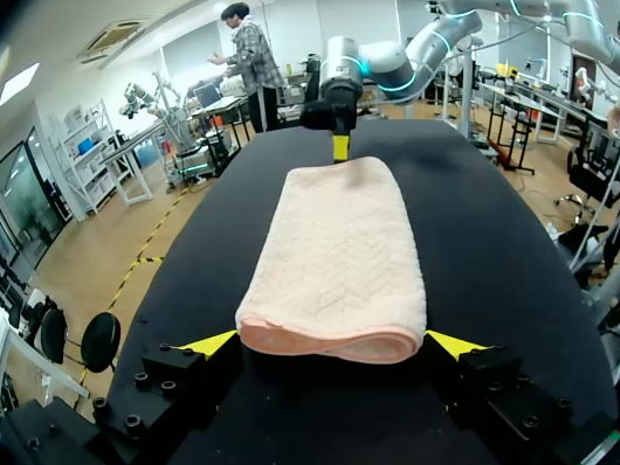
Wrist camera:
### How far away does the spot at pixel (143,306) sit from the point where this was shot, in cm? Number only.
30.5

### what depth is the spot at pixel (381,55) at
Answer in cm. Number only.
40.4

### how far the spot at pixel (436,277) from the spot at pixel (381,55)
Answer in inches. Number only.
17.6

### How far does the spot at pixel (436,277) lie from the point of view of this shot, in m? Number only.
0.271

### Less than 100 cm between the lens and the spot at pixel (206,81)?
No

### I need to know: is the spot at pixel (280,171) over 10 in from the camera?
Yes

